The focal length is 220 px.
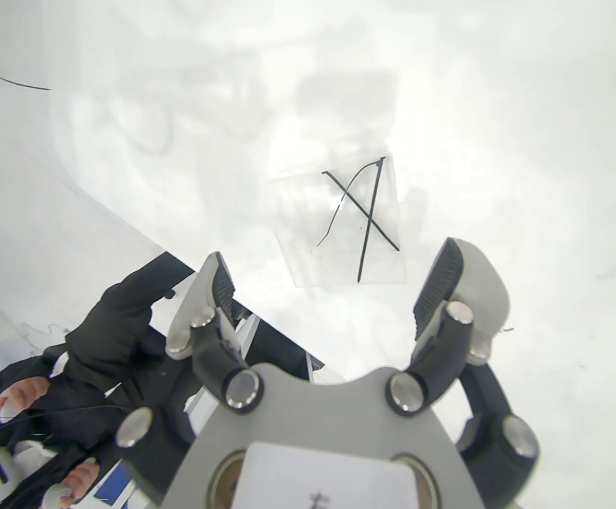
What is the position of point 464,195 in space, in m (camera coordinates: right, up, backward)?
(0.102, 0.032, -0.158)

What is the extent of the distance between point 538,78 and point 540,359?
0.242 metres

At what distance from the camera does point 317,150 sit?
0.558 ft

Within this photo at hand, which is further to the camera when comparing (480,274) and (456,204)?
(456,204)

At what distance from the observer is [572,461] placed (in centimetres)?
26.8

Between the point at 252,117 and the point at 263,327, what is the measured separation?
0.592m

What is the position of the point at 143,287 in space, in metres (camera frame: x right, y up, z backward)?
(-0.659, -0.179, -0.773)

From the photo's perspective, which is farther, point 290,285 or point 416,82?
point 290,285

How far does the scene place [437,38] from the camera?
12.5 centimetres

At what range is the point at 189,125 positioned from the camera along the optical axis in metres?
0.185

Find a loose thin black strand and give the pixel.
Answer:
(24, 86)

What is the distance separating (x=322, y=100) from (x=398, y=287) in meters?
0.174

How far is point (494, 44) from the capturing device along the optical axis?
12.0 centimetres

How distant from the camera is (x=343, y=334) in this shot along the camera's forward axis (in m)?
0.260

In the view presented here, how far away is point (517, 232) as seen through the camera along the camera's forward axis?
16.1 cm

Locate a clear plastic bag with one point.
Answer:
(343, 226)

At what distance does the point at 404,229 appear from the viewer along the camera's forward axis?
0.596 feet

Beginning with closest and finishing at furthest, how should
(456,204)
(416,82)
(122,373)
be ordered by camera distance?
1. (416,82)
2. (456,204)
3. (122,373)

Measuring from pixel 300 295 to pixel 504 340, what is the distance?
20.8cm
